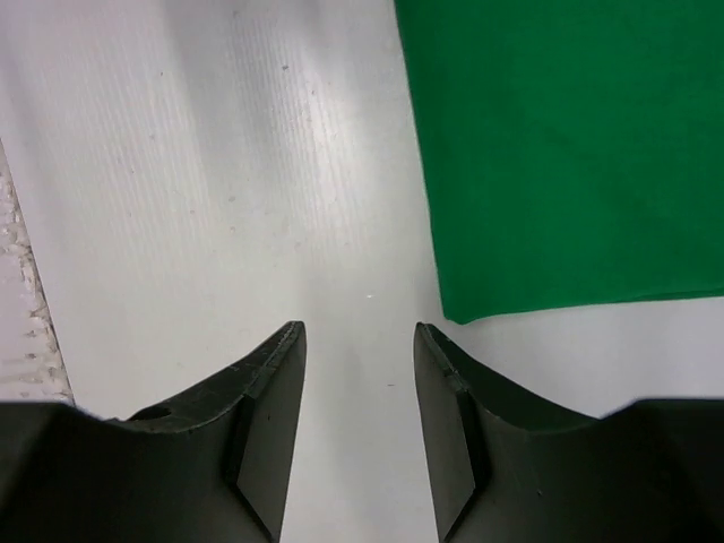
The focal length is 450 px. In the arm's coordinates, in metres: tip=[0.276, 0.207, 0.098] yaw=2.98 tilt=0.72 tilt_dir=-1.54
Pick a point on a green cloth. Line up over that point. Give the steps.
Green cloth: pixel (569, 115)
Where the gripper would land: (390, 280)
Gap right in the picture ≈ 0.085 m
Gap up in the picture ≈ 0.082 m
Picture right, in the arm's axes = (cos(yaw), sin(yaw)) = (cos(2.98), sin(2.98)) = (-0.987, 0.161)
Picture up, in the arm's axes = (-sin(yaw), cos(yaw)) = (-0.161, -0.987)
Move = gap right · picture right + gap up · picture up = 0.085 · (-0.987, 0.161) + 0.082 · (-0.161, -0.987) = (-0.097, -0.067) m
Target = tip + move = (0.276, 0.207) + (-0.097, -0.067) = (0.179, 0.140) m
Distance to move = √((-0.097)² + (-0.067)²) = 0.118 m
Lined up before the move (within 0.02 m)? 0.118 ≥ 0.02, so no
